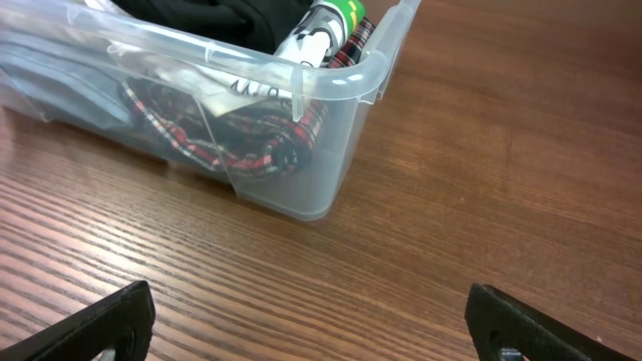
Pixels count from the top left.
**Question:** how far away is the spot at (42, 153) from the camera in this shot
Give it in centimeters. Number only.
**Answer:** 27.5

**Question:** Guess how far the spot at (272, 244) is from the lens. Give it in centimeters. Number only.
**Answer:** 23.3

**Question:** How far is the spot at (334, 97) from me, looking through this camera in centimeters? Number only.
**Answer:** 13.5

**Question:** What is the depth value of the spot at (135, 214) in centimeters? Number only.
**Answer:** 24.2

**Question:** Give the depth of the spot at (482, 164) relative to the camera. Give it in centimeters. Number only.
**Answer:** 29.2

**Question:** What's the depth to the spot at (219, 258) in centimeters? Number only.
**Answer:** 22.4

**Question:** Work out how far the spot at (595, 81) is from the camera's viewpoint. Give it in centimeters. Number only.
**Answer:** 38.7

